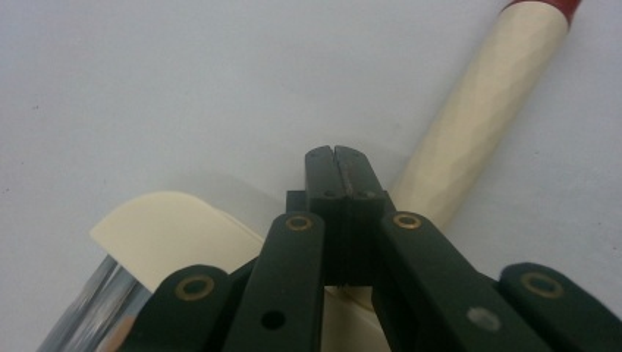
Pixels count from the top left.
**Question:** From the camera, how far is the spot at (81, 65)?
**Answer:** 15.2 cm

**Question:** i need the depth for the spot at (75, 57)
**Answer:** 15.5 cm

**Question:** Is the spot at (288, 194) more than 4 cm from where the picture was taken? Reply YES or NO.
**Answer:** YES

**Question:** I want to know how far the spot at (351, 305) is from the spot at (204, 125).
**Answer:** 9.3 cm

**Question:** Find which of the spot at (203, 27) and the spot at (351, 305) lies farther from the camera.
**Answer:** the spot at (203, 27)

